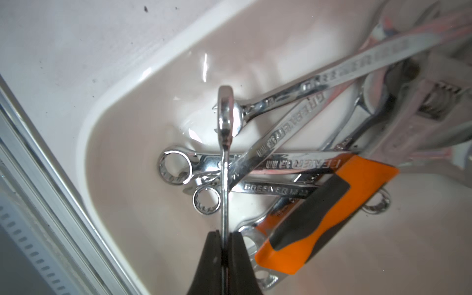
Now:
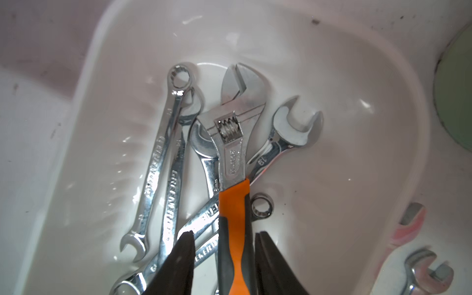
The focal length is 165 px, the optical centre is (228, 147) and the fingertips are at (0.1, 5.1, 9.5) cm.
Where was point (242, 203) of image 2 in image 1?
[375, 186]
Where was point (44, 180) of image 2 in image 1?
out of view
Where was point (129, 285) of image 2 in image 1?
[186, 159]
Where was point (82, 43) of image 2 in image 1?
out of view
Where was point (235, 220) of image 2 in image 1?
[355, 195]
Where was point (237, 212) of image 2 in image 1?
[363, 190]
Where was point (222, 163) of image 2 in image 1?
[391, 131]
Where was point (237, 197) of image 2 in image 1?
[374, 176]
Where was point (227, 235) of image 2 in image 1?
[334, 201]
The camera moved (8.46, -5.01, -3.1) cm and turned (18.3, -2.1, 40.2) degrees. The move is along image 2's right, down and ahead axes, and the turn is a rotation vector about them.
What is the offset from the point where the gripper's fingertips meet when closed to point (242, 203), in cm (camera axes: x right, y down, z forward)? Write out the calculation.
Match in image 1: (375, 186)
Lens distortion: small
With the camera's turn undone = (375, 186) rotated by (-18.3, 2.1, -40.2) degrees = (397, 125)
Disparity in x = 397 - 242 = 155 px
Pixels from centre = 397 - 228 = 169 px
Depth = (focal length · move right - pixels from centre · move ahead) / disparity = (165 · 8.46 - 169 · (-3.1)) / 155 = (1395.9 - (-523.9)) / 155 = 1919.8 / 155 = 12.4 cm
Right of the camera ≈ 1.1 cm
Down from the camera ≈ 3.9 cm
Offset = (right, down, depth) - fingertips = (1.1, 3.9, 12.4) - (0.1, 5.1, 9.5) = (1.0, -1.2, 2.9) cm
Would the fingertips close on that exact spot? no
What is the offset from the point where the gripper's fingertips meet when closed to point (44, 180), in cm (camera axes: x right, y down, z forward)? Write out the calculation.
Match in image 1: out of view, so can't triangulate
Estimated depth ≈ 16.1 cm
Right of the camera ≈ -17.9 cm
Down from the camera ≈ 3.0 cm
Offset = (right, down, depth) - fingertips = (-17.9, 3.0, 16.1) - (0.1, 5.1, 9.5) = (-18.0, -2.1, 6.6) cm
Would the fingertips close on that exact spot? no
